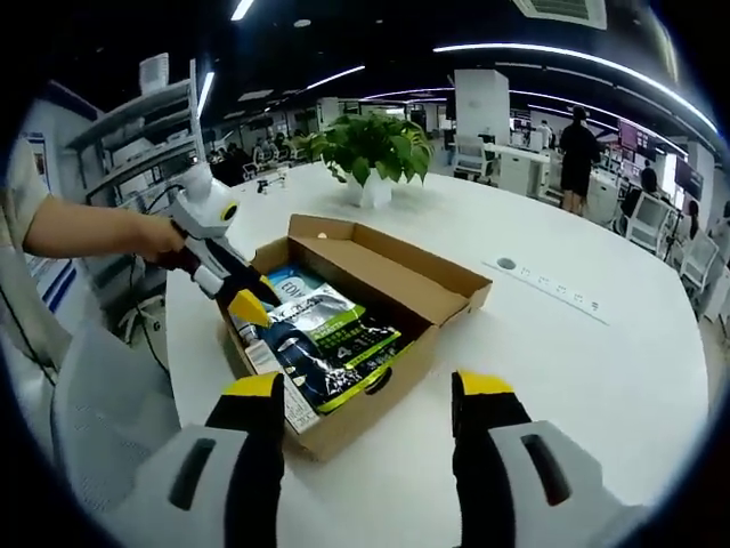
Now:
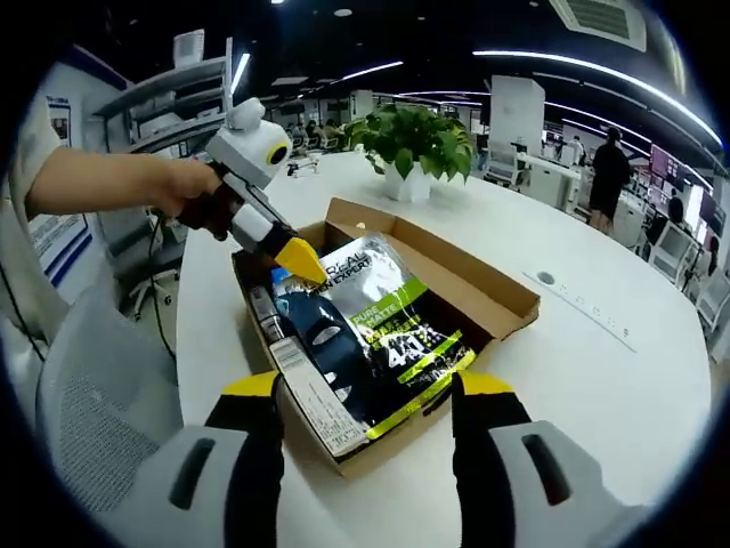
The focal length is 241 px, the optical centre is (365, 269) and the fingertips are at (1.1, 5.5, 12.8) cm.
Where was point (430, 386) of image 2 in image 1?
[374, 371]
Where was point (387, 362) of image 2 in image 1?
[336, 355]
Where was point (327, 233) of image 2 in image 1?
[291, 246]
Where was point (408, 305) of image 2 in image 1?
[361, 314]
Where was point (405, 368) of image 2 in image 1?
[352, 357]
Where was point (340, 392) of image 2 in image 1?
[298, 379]
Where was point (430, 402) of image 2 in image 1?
[374, 383]
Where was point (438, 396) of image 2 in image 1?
[381, 378]
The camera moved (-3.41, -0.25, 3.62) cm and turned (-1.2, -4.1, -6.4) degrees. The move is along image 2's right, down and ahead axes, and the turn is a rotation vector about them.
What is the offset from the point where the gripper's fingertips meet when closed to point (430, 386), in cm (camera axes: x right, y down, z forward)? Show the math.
Match in image 1: (374, 371)
Lens distortion: too large to triangulate
Depth ≈ 15.8 cm
Right of the camera ≈ 4.8 cm
Down from the camera ≈ 8.6 cm
From the fingertips = (right, down, depth) − fingertips = (4.8, 8.6, 15.8) − (1.1, 5.5, 12.8) = (3.7, 3.1, 3.0) cm
Would the fingertips close on that exact spot? no
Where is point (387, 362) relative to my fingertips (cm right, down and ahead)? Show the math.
Match in image 1: (336, 355)
Lens distortion: small
Without the rotation = (336, 355) rotated by (1.2, 4.1, 6.4) degrees = (345, 346)
Shift in x = 345 − 387 = -42 px
Pixels from centre = 345 − 365 = -20 px
Depth = (focal length × move right − pixels from centre × move ahead) ÷ shift = (241 × (-3.41) − (-20) × 3.62) ÷ (-42) = (-821.81 − (-72.4)) ÷ (-42) = -749.41 ÷ (-42) = 17.8 cm
Right of the camera ≈ 1.7 cm
Down from the camera ≈ 7.3 cm
From the fingertips = (right, down, depth) − fingertips = (1.7, 7.3, 17.8) − (1.1, 5.5, 12.8) = (0.6, 1.8, 5.0) cm
Would the fingertips close on that exact spot? no
